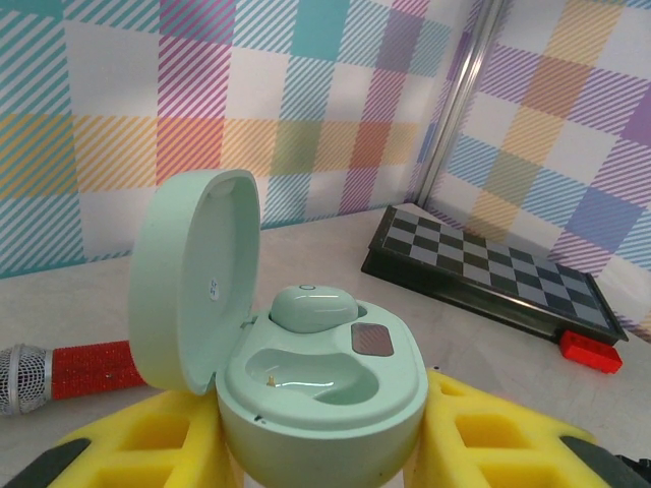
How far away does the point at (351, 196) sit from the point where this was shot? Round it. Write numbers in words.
Thirty-one inches.

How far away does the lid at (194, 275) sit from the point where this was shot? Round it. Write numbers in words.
Three inches.

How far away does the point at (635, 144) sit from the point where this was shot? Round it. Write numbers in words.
Twenty-five inches.

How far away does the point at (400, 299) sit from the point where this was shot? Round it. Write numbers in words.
Twenty-two inches.

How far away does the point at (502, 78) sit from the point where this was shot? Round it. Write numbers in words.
Thirty inches.

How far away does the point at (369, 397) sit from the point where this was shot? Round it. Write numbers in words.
Three inches.

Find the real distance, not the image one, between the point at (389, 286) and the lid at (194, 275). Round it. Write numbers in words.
Twenty inches.

